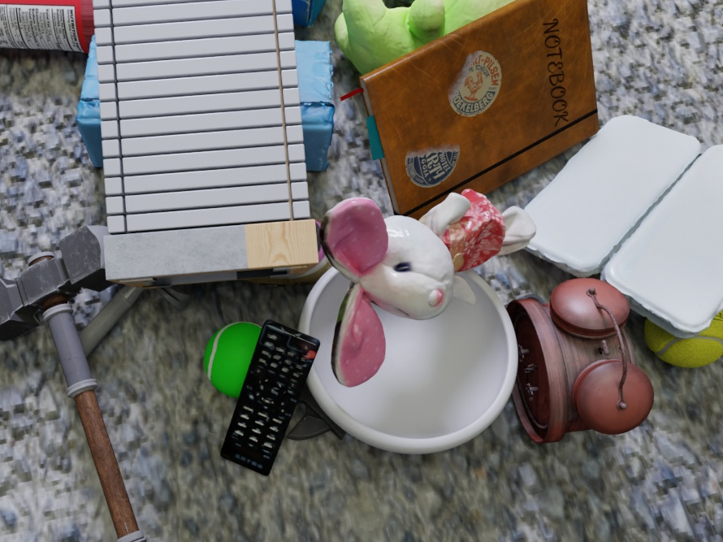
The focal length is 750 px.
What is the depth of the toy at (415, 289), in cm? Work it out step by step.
Opposite edges: (334, 375), (526, 212)
Physical size: about 19.2 cm
Size in the image = sqrt((526 - 334)^2 + (375 - 212)^2) = 252 px
Distance from the camera = focal length * physical size / size in the image = 750 * 19.2 / 252 = 57.1 cm
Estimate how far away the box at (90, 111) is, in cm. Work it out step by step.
Opposite edges: (76, 106), (334, 109)
Physical size: about 24.5 cm
Size in the image = sqrt((334 - 76)^2 + (109 - 106)^2) = 258 px
Distance from the camera = focal length * physical size / size in the image = 750 * 24.5 / 258 = 71.2 cm
